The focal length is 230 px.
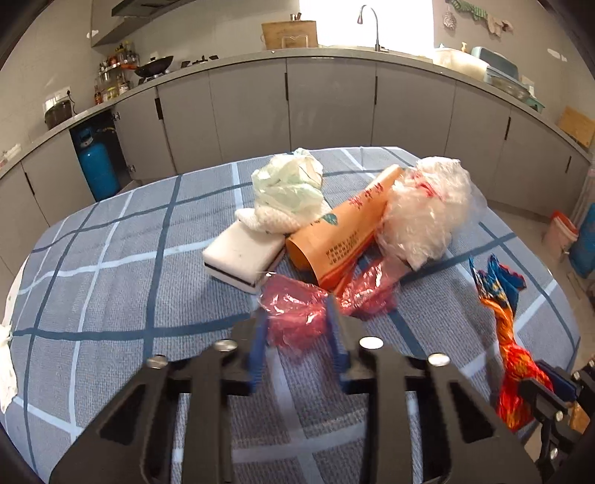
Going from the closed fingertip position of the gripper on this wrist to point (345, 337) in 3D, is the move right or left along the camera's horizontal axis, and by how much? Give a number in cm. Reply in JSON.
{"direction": "right", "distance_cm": 2.0}

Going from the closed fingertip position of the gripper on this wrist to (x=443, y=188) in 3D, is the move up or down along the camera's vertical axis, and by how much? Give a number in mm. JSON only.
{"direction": "up", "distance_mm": 80}

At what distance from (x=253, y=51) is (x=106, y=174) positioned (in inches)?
54.75

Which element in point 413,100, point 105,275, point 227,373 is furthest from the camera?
point 413,100

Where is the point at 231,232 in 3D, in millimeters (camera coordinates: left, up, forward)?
(58, 11, 203)

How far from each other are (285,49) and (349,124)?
500 mm

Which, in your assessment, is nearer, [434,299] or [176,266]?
[434,299]

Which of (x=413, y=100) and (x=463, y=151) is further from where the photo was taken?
(x=463, y=151)

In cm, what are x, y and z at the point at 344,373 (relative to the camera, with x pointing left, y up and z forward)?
(-1.7, -4.3, 6.7)

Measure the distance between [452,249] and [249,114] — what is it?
45.98 inches

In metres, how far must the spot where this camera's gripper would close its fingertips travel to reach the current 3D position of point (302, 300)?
0.007

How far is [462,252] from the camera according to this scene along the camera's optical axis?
0.714ft

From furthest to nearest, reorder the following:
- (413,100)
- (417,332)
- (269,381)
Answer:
(413,100)
(417,332)
(269,381)

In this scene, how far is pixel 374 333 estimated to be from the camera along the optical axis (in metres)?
0.161

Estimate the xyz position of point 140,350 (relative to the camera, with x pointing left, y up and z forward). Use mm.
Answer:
(131, -90, 148)

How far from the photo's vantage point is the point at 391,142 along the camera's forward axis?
1034 millimetres

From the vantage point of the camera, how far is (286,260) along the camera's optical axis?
219mm

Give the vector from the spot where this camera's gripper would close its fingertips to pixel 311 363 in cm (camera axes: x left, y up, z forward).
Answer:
(-1.2, -4.8, 1.4)

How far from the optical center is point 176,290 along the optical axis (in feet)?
0.644

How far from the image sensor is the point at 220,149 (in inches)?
48.49

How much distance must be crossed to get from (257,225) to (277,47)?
1550 millimetres

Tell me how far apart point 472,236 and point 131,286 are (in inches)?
16.28

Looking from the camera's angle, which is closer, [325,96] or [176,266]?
[176,266]

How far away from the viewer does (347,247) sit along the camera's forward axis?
0.588 feet

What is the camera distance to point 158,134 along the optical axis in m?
1.182

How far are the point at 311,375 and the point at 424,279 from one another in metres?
0.138

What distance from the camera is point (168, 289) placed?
0.198 metres
